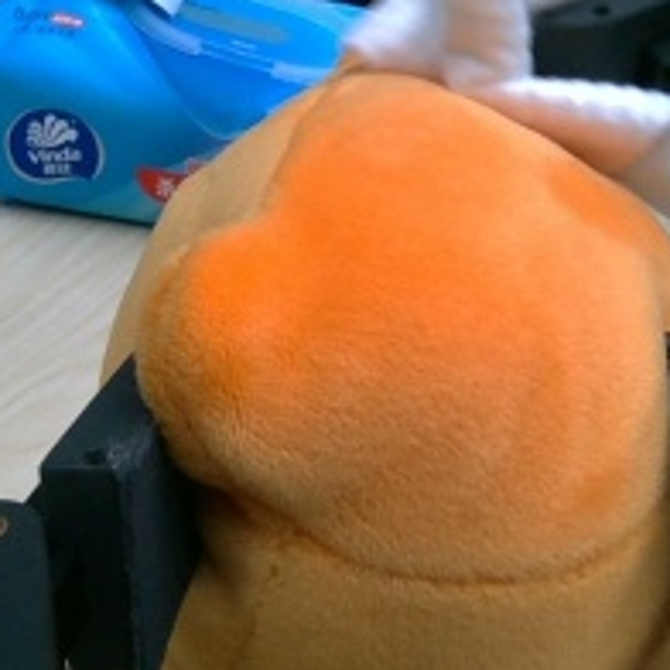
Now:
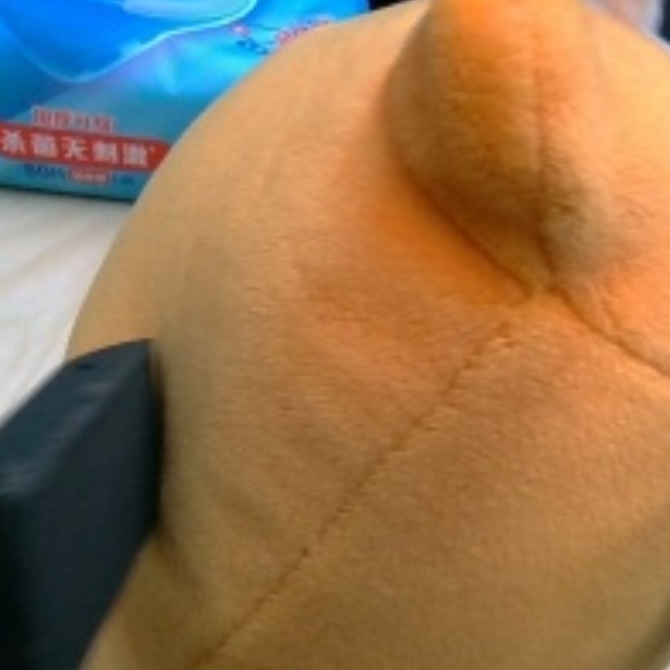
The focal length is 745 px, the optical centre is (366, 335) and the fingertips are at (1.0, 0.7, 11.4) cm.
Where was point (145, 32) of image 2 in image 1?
[289, 96]
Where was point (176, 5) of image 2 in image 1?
[315, 72]
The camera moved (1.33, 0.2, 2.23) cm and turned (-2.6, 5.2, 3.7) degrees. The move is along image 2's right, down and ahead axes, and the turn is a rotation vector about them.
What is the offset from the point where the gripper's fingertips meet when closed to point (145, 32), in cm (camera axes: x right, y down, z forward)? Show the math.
Match in image 1: (289, 96)
Lens distortion: small
Without the rotation = (289, 96) rotated by (2.6, -5.2, -3.7) degrees = (201, 62)
Shift in x = 201 - 145 = 56 px
Pixels from centre = 201 - 366 = -165 px
Depth = (focal length · move right - pixels from centre · move ahead) / shift = (745 · 1.33 - (-165) · 2.23) / 56 = (990.85 - (-367.95)) / 56 = 1358.8 / 56 = 24.3 cm
Right of the camera = (x - centre x) · depth / focal length = (145 - 366) · 24.3 / 745 = -7.2 cm
Down from the camera = (y - centre y) · depth / focal length = (32 - 335) · 24.3 / 745 = -9.9 cm
From the fingertips = (right, down, depth) - fingertips = (-7.2, -9.9, 24.3) - (1.0, 0.7, 11.4) = (-8.2, -10.6, 12.9) cm
Between the fingers? no
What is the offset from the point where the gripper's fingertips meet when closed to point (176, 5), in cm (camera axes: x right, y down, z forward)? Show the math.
Match in image 1: (315, 72)
Lens distortion: small
Without the rotation = (315, 72) rotated by (2.6, -5.2, -3.7) degrees = (226, 36)
Shift in x = 226 - 176 = 50 px
Pixels from centre = 226 - 366 = -140 px
Depth = (focal length · move right - pixels from centre · move ahead) / shift = (745 · 1.33 - (-140) · 2.23) / 50 = (990.85 - (-312.2)) / 50 = 1303.05 / 50 = 26.1 cm
Right of the camera = (x - centre x) · depth / focal length = (176 - 366) · 26.1 / 745 = -6.7 cm
Down from the camera = (y - centre y) · depth / focal length = (5 - 335) · 26.1 / 745 = -11.6 cm
From the fingertips = (right, down, depth) - fingertips = (-6.7, -11.6, 26.1) - (1.0, 0.7, 11.4) = (-7.7, -12.3, 14.7) cm
Between the fingers? no
